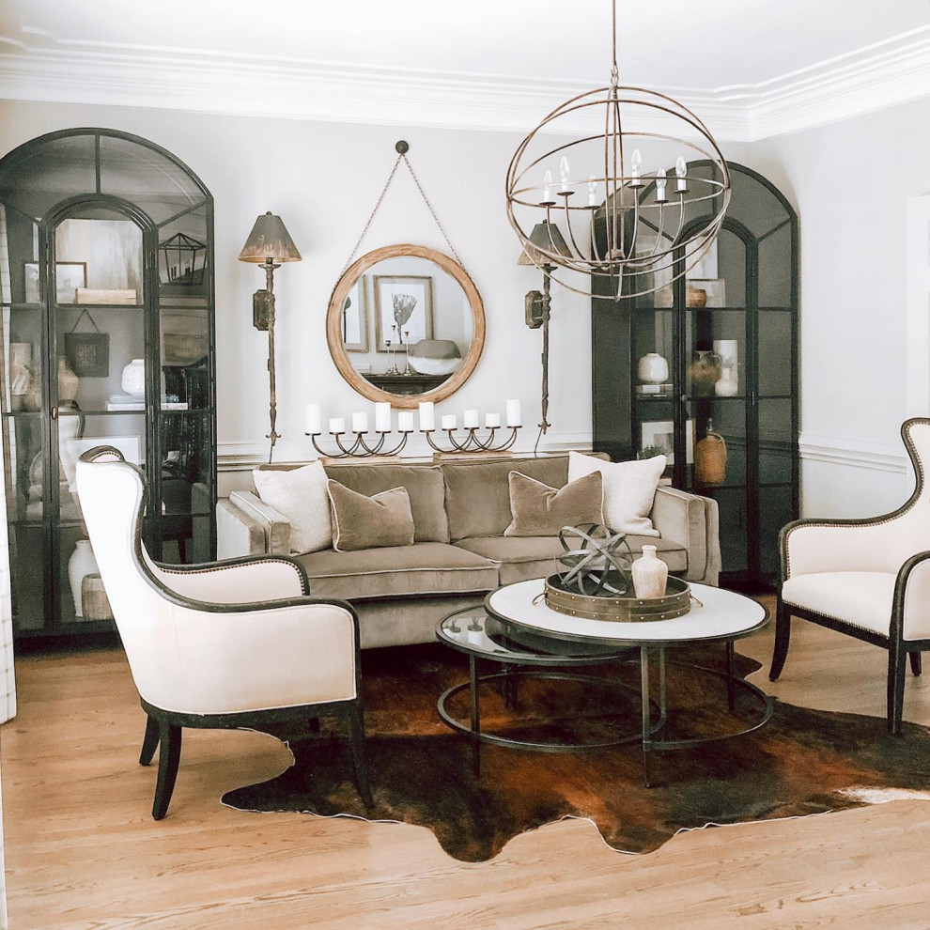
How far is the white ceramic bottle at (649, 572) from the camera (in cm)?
318.8
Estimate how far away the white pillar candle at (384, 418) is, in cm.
494.1
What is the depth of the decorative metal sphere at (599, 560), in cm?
336.7
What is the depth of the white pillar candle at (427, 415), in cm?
498.8
